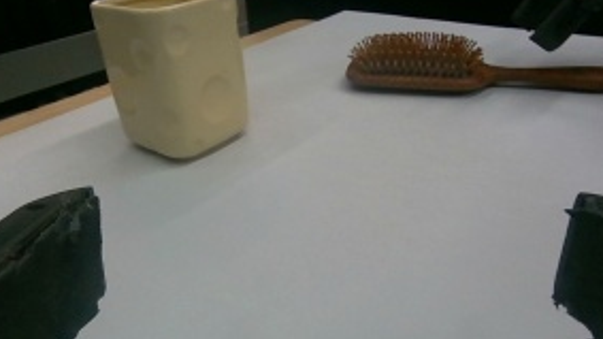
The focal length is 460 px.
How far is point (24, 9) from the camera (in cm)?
173.2
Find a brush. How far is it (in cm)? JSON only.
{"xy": [429, 62], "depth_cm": 41.3}
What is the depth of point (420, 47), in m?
0.424
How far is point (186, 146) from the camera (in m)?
0.335
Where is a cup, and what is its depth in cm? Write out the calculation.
Position in the image: (173, 67)
Edges: (112, 85), (242, 59)
Size in the image = √((242 − 112)² + (85 − 59)²) = 133 px
Physical size ≈ 9.6 cm
Distance = focal length × physical size ÷ size in the image = 460 × 9.6 ÷ 133 = 33.2 cm
